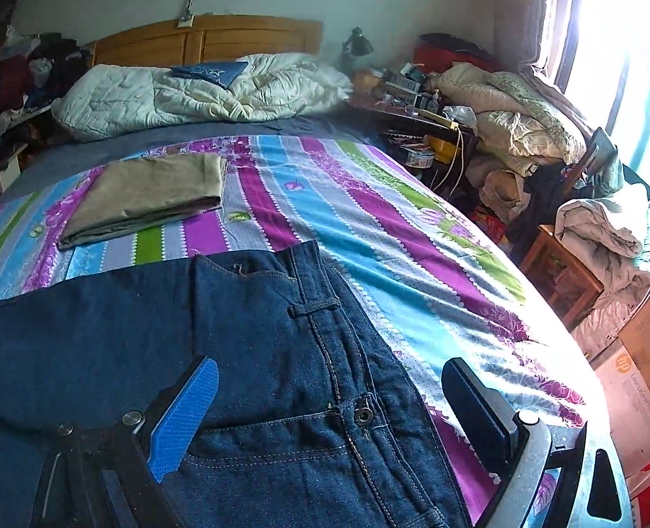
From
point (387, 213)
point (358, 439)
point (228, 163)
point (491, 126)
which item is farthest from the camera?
point (491, 126)

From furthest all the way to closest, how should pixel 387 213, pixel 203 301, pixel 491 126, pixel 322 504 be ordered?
1. pixel 491 126
2. pixel 387 213
3. pixel 203 301
4. pixel 322 504

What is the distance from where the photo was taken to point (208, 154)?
52.8cm

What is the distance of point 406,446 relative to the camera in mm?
181

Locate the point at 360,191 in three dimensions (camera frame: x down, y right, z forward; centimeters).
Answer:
(-13.9, 6.8, 52.5)

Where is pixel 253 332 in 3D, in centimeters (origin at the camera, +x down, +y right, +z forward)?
(6.3, -6.7, 25.0)

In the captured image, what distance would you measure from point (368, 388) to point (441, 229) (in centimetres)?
33.6

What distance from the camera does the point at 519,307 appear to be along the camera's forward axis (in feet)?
1.073

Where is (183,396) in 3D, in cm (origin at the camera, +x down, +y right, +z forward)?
(4.2, -4.7, 7.6)

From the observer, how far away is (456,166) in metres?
1.239

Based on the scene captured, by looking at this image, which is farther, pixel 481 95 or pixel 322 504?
pixel 481 95

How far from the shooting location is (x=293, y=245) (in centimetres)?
36.2

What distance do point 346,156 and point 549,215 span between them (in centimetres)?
85.6

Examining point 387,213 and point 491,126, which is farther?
point 491,126

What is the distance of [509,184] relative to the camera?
3.376 feet

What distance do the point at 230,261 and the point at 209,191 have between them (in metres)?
0.146

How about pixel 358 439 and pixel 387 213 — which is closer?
pixel 358 439

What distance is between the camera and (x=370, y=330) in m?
0.274

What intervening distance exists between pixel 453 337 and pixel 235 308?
0.236m

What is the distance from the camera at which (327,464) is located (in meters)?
0.168

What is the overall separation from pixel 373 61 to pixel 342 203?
1.466 metres

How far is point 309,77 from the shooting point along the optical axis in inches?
44.01

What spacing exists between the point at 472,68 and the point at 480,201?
810mm
